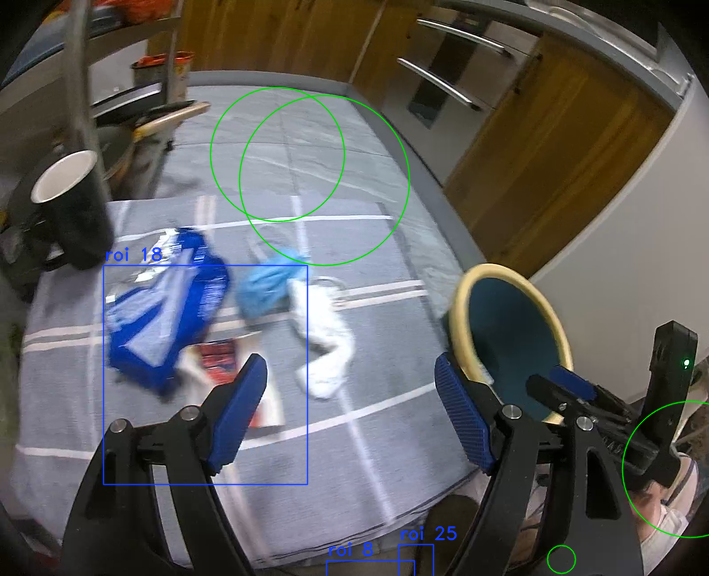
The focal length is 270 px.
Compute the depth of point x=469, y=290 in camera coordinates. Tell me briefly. Its depth is about 325 millimeters.
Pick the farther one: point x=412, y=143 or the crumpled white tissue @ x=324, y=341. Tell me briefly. Point x=412, y=143 sits farther back.
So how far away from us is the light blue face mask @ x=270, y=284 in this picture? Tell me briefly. 236 millimeters, roughly.
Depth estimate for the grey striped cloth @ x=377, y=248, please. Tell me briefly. Its depth is about 356 millimeters.
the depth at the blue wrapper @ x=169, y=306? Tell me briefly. 193 millimeters or so.
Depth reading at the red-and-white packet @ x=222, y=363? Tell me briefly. 204 millimeters, roughly.
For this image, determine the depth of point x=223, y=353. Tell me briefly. I'd estimate 202 millimeters.
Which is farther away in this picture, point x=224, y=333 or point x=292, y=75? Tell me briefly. Point x=292, y=75, it's more distant.
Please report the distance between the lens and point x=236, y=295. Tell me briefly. 261 millimeters from the camera.
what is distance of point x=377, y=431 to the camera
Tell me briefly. 229 millimeters or so.
